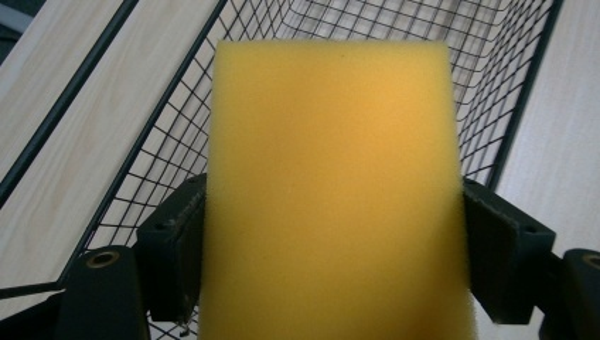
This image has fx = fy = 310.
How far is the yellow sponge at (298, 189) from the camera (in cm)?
8.1
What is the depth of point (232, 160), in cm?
7.9
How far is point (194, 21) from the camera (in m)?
0.243
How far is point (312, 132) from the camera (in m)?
0.080
